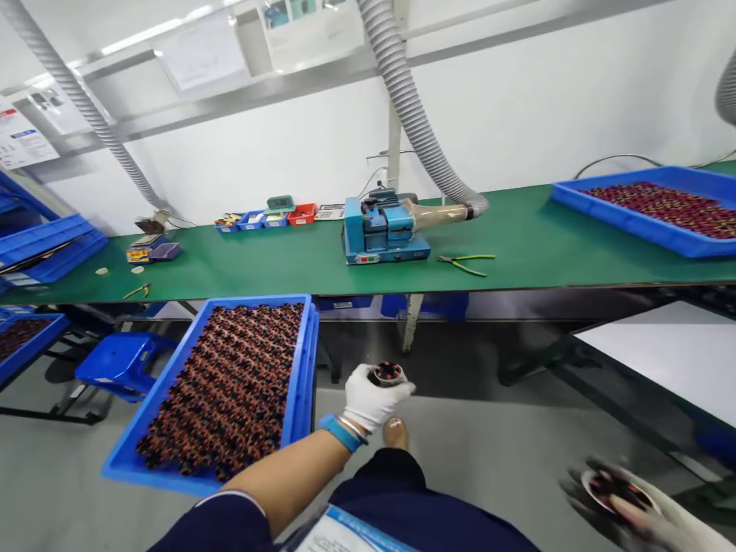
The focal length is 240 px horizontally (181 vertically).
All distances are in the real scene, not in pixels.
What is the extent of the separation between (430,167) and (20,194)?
7.416ft

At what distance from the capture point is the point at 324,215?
4.168 ft

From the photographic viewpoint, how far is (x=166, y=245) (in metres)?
1.04

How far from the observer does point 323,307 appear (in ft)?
4.39

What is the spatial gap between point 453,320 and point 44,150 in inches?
88.12

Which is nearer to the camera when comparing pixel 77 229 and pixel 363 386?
pixel 363 386

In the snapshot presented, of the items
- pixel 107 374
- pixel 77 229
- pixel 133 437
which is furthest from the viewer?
pixel 77 229

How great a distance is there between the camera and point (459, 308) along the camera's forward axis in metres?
1.42

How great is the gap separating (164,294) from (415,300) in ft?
4.31

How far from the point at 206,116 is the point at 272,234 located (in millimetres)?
718

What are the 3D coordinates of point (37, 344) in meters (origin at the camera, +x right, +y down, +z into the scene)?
(-1.450, 0.416, 0.702)

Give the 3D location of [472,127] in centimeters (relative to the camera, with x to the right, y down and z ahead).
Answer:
(67.8, -137.7, 198.8)

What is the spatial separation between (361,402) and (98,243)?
2048mm

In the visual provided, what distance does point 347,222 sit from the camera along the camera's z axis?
2.585ft

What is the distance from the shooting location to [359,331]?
64.05 inches

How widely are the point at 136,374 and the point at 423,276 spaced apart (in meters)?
1.45

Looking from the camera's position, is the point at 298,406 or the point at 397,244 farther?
the point at 397,244

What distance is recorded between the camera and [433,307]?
1.40 metres

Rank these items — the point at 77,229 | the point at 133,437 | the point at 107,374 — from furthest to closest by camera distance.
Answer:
the point at 77,229 > the point at 107,374 > the point at 133,437

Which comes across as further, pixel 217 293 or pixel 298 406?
pixel 217 293

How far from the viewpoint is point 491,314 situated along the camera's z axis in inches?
57.86

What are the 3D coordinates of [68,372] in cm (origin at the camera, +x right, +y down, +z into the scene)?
(-209.6, 93.7, 118.9)

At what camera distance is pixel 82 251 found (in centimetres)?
108.6
